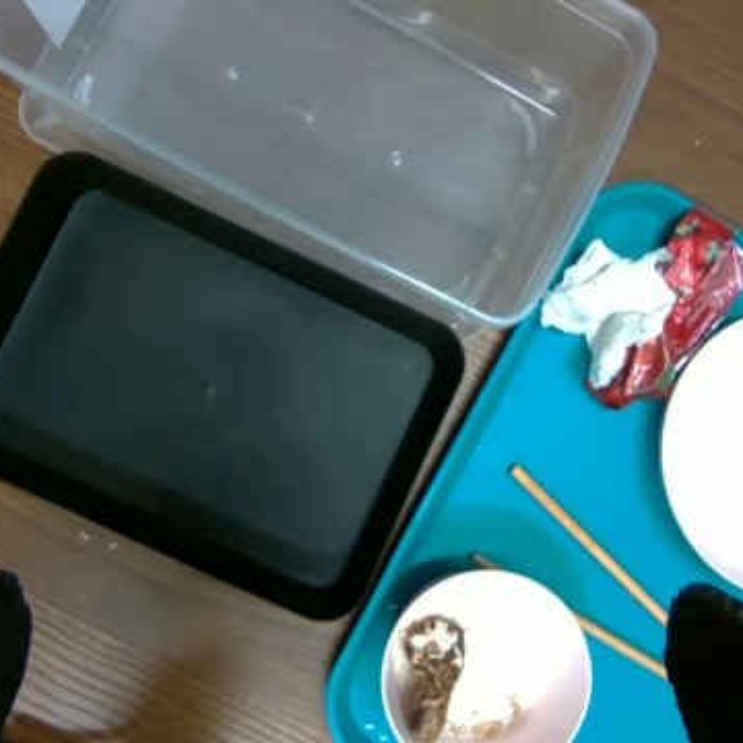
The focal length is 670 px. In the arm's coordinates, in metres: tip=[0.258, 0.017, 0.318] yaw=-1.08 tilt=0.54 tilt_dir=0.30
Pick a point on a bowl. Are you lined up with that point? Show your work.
Bowl: at (525, 642)
Spot straight below the gripper: (291, 464)
Offset right in the image ≈ 0.140 m
Offset up in the image ≈ -0.104 m
Image right, in the arm's axes = (cos(yaw), sin(yaw)) = (cos(-1.08), sin(-1.08)) = (0.471, -0.882)
Image up, in the arm's axes = (-sin(yaw), cos(yaw)) = (0.882, 0.471)
Move = offset right × image right + offset up × image up = 0.140 × (0.471, -0.882) + (-0.104) × (0.882, 0.471) = (-0.026, -0.172) m
Target = tip + move = (0.258, 0.017) + (-0.026, -0.172) = (0.232, -0.155) m
Length of the move = √((-0.026)² + (-0.172)²) = 0.174 m
Lined up (within 0.02 m)? 0.174 ≥ 0.02, so no
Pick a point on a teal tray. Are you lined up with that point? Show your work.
Teal tray: at (539, 424)
Spot straight below the gripper: (291, 464)
Offset right in the image ≈ 0.159 m
Offset up in the image ≈ 0.026 m
Image right, in the arm's axes = (cos(yaw), sin(yaw)) = (cos(-1.08), sin(-1.08)) = (0.471, -0.882)
Image up, in the arm's axes = (-sin(yaw), cos(yaw)) = (0.882, 0.471)
Move = offset right × image right + offset up × image up = 0.159 × (0.471, -0.882) + 0.026 × (0.882, 0.471) = (0.098, -0.128) m
Target = tip + move = (0.258, 0.017) + (0.098, -0.128) = (0.356, -0.111) m
Length of the move = √(0.098² + (-0.128)²) = 0.161 m
Lined up (within 0.02 m)? 0.161 ≥ 0.02, so no
